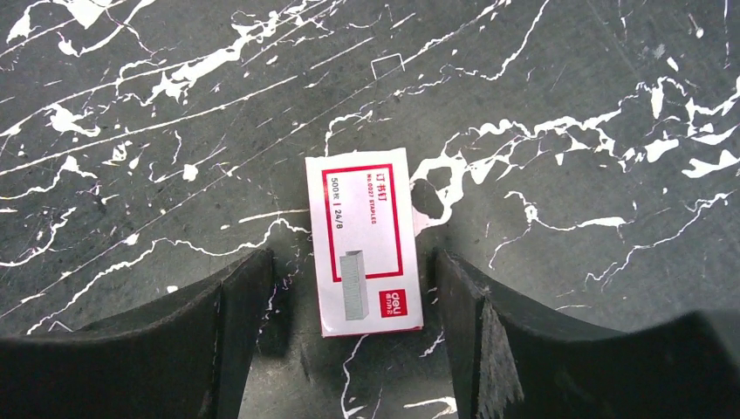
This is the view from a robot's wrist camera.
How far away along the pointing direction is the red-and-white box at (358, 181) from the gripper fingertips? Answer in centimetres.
1.9 cm.
